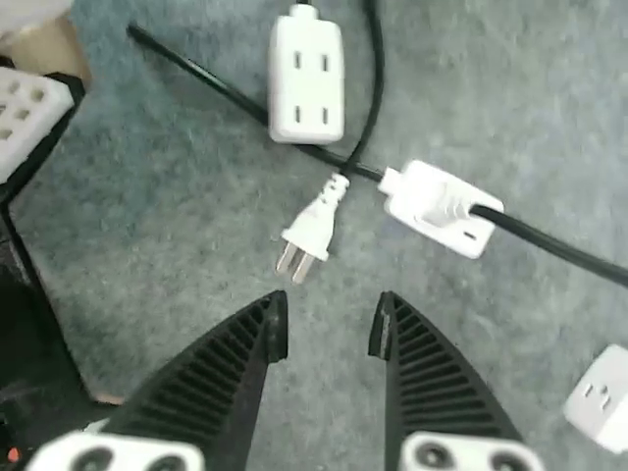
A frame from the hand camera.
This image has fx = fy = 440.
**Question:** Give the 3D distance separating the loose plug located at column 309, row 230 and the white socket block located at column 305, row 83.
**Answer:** ~6.3 cm

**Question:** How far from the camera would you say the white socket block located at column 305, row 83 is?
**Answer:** ~18.4 cm

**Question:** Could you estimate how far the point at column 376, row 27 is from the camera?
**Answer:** ~20.4 cm

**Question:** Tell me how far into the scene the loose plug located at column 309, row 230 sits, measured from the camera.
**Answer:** ~20.0 cm

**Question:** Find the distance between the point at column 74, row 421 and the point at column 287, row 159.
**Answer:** ~16.2 cm

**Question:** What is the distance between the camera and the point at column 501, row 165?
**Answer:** ~22.4 cm

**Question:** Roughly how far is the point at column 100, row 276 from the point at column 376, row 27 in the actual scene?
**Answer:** ~17.2 cm

